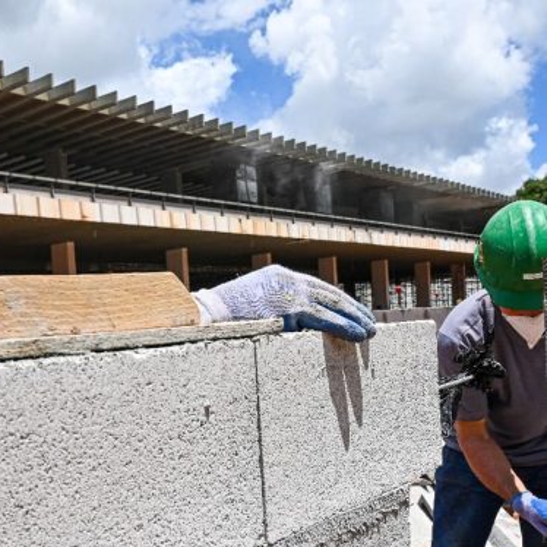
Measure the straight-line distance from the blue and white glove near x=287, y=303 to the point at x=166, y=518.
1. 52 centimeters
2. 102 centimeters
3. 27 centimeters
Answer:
3.
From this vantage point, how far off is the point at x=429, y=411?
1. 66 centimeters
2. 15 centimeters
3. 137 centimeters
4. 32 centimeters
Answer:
3.
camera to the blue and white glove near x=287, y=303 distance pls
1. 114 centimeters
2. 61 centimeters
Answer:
1.
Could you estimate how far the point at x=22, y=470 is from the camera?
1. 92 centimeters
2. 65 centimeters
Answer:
1.
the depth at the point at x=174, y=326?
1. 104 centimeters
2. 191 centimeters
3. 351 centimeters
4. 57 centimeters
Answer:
1.
